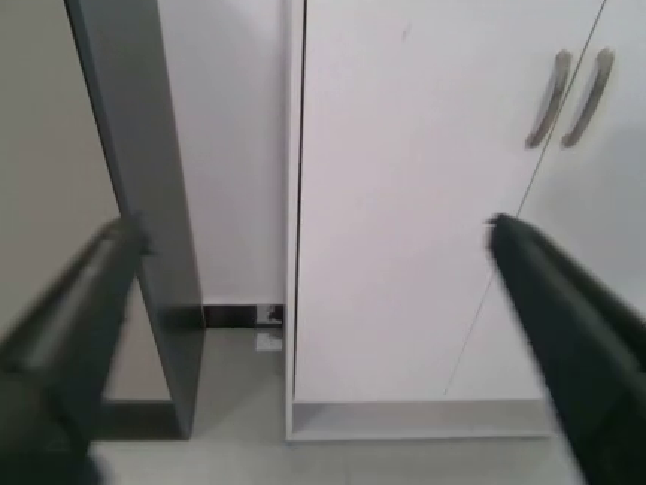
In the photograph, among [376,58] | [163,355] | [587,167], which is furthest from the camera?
[163,355]

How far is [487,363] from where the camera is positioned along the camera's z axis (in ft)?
2.835

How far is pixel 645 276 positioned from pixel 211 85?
729mm

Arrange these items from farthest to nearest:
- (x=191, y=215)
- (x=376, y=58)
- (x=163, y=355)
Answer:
1. (x=191, y=215)
2. (x=163, y=355)
3. (x=376, y=58)

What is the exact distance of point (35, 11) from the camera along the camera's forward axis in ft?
1.360

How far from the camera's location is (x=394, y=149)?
55.8 centimetres

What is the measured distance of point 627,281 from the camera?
749 millimetres

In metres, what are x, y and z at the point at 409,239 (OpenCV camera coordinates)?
(0.111, -0.003, 0.651)

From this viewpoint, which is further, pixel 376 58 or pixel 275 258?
pixel 275 258

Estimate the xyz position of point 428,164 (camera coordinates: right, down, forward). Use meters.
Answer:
(0.121, -0.089, 0.577)

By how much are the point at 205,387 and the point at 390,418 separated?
0.401 meters

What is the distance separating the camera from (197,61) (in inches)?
30.64

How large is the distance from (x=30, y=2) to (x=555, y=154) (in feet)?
1.859

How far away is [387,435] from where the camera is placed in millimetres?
1009

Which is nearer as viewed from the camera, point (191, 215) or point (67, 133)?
point (67, 133)

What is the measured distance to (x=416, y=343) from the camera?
80.8 cm

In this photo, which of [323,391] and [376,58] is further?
[323,391]

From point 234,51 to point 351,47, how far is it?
35.9 centimetres

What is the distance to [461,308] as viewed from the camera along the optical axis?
75.6 centimetres

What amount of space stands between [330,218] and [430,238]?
0.139 meters

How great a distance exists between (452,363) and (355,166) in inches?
17.74

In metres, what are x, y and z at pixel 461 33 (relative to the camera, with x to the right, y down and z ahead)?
(0.132, -0.200, 0.480)

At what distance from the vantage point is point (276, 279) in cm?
110.8
